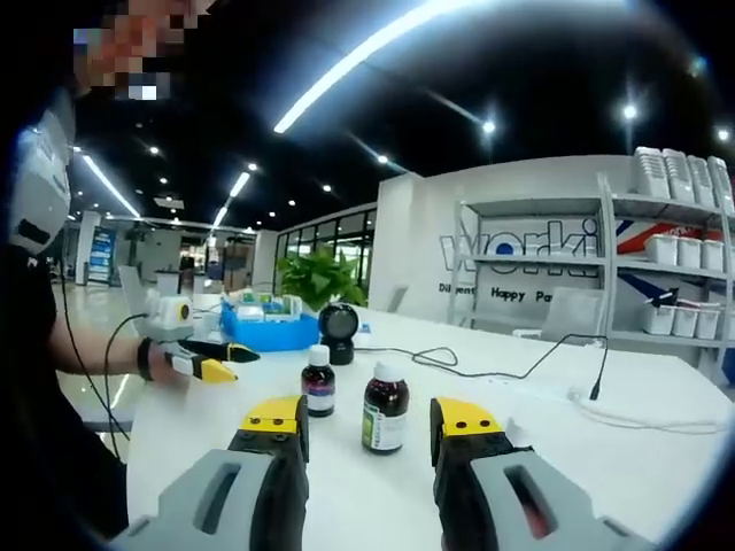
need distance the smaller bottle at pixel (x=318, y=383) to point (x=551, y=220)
About 272 cm, straight-line.
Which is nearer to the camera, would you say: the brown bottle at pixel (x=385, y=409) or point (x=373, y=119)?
The brown bottle at pixel (x=385, y=409) is in front.
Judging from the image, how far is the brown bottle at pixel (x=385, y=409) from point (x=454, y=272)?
Close to 221 cm.
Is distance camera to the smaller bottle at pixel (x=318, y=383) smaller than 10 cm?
No
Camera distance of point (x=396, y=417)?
The depth is 22 cm.
